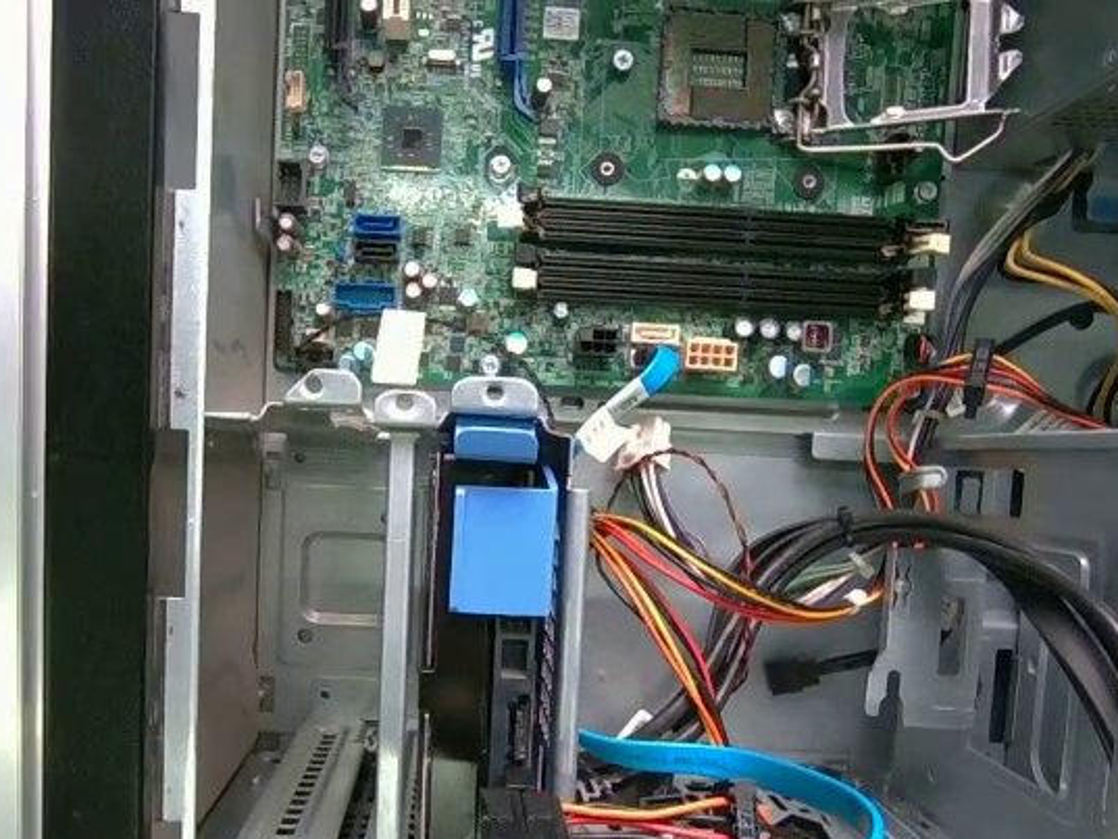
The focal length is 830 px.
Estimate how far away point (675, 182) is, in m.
0.300
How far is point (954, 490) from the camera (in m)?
0.286
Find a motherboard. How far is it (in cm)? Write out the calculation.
Position in the image: (577, 190)
Endpoints: (275, 183), (939, 205)
Size in the image = √((939 − 275)² + (205 − 183)²) = 664 px
Real size ≈ 24.2 cm
Distance from the camera = focal length × real size / size in the image = 830 × 24.2 / 664 = 30.2 cm
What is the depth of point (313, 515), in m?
0.320
